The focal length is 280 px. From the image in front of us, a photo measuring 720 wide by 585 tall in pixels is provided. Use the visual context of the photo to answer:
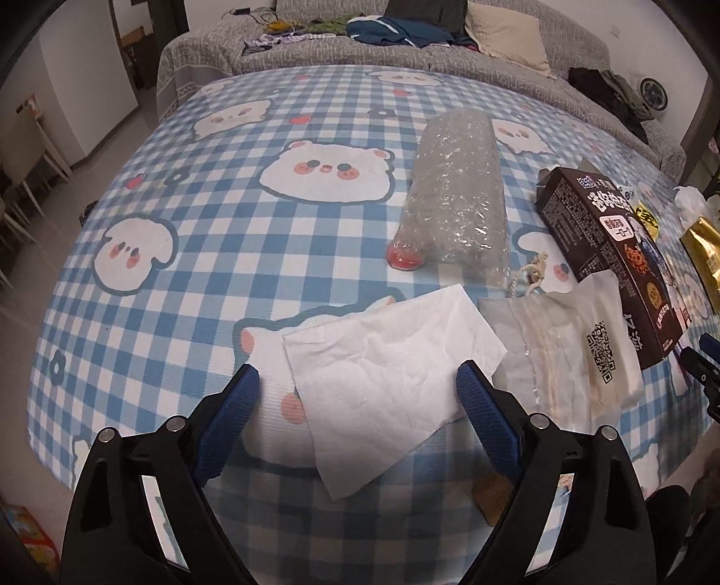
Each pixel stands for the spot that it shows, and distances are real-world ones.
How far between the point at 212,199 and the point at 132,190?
12.2 centimetres

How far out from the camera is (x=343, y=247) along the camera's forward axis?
0.520 feet

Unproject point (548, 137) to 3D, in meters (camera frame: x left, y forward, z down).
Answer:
(-0.256, 0.260, -0.212)

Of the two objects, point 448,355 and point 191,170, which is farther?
point 191,170

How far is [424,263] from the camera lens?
0.505ft

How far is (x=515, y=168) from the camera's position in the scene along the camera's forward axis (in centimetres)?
20.9

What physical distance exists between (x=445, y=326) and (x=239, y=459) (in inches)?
4.60

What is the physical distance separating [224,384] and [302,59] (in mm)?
911

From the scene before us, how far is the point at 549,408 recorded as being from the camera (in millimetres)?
95

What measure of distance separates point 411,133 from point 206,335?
23.6cm

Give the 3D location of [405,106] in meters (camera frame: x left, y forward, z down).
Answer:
(-0.054, 0.257, -0.212)

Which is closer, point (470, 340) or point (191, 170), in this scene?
point (470, 340)

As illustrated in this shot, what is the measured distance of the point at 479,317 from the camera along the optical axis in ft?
0.421

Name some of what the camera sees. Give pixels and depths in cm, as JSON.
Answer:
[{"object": "tabletop", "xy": [189, 252], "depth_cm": 15.7}, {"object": "crumpled white tissue", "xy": [387, 378], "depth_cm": 11.6}, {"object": "limp frosted plastic pouch", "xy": [567, 365], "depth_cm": 10.2}]

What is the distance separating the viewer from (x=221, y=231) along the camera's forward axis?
0.541 feet

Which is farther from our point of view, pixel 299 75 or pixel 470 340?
pixel 299 75

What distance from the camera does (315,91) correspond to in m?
0.279

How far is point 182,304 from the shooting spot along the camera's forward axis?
140 millimetres
